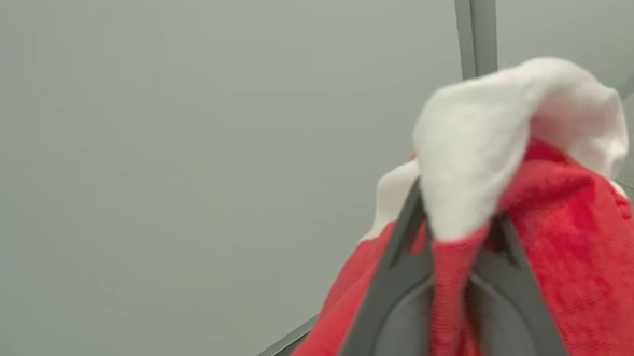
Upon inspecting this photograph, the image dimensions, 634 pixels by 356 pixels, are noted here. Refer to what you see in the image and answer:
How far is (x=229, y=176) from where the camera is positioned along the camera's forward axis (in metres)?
0.646

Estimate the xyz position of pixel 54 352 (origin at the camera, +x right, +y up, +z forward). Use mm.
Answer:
(-272, -184, 625)

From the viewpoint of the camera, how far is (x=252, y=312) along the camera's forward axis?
74.2 cm

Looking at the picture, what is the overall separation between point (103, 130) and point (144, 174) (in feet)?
0.205

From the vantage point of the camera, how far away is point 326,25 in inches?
24.76

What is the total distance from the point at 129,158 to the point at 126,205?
53 mm

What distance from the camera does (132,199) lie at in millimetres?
602

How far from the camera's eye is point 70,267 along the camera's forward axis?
0.598m

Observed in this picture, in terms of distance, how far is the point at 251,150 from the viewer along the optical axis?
0.646 m

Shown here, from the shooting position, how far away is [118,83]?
547mm

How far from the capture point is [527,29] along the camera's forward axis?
2.631 feet

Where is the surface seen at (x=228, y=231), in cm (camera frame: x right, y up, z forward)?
(-10.2, -6.4, 67.6)

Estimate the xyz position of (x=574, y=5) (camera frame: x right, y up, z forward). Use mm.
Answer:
(444, 303, 835)

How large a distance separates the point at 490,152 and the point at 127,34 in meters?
0.509

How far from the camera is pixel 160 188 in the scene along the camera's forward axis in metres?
0.612

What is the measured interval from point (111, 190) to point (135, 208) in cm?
3.1
